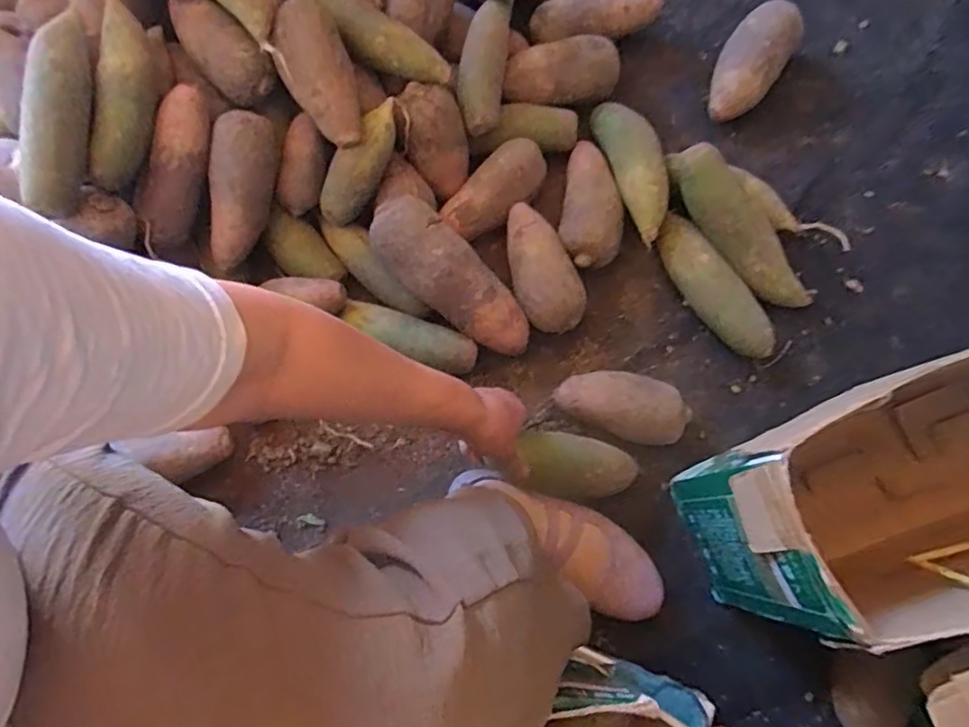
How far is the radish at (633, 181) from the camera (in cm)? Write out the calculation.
Edges: (596, 106), (657, 237)
Real size ≈ 17.6 cm
Size in the image = √((657 - 596)² + (237 - 106)²) = 145 px
Focal length ≈ 620 px
Distance from the camera = focal length × real size / size in the image = 620 × 17.6 / 145 = 75.3 cm
